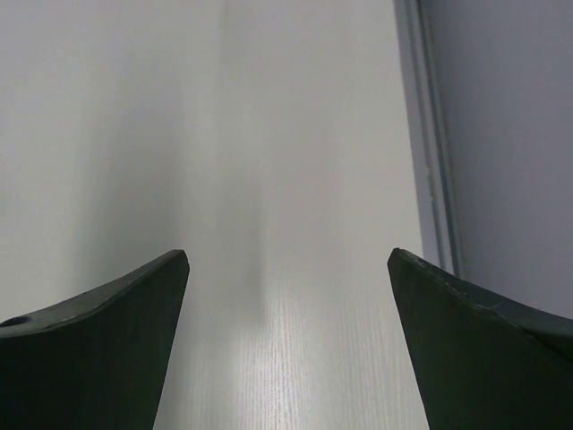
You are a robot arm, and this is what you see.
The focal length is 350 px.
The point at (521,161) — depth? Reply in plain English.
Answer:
The camera is 36.1 centimetres from the point at (521,161).
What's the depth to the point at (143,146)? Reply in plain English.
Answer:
The point at (143,146) sits about 35.1 centimetres away.
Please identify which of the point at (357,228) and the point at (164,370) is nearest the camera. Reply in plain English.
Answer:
The point at (164,370).
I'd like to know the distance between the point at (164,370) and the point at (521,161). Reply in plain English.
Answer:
~38.8 centimetres
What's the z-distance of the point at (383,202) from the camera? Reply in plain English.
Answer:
Estimated at 38.6 centimetres.
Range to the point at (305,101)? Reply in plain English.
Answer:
About 39.7 centimetres from the camera.
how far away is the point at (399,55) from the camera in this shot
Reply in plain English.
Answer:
Its depth is about 43.8 centimetres.
